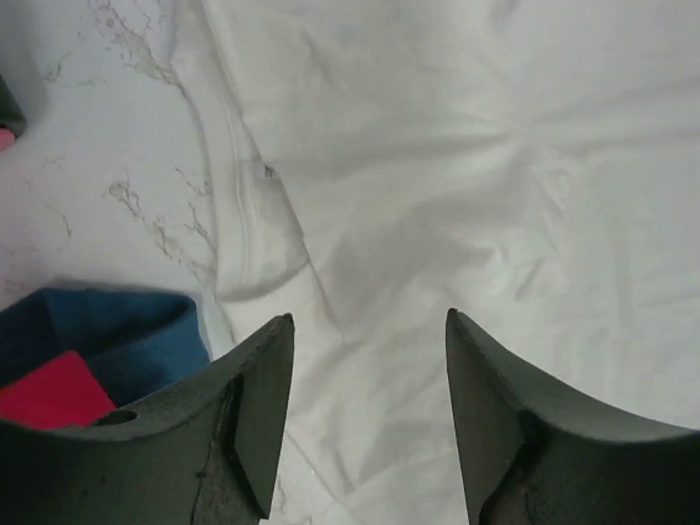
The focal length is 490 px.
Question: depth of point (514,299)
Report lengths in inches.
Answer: Its depth is about 12.5 in.

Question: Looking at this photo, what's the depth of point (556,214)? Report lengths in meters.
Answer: I'd say 0.310 m.

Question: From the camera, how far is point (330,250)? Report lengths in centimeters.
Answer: That's 30.5 cm.

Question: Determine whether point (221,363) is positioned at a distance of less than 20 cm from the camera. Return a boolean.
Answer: True

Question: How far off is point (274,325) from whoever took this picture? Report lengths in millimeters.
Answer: Somewhere near 131 mm.

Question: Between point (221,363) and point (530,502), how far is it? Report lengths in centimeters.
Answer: Around 6.5 cm.

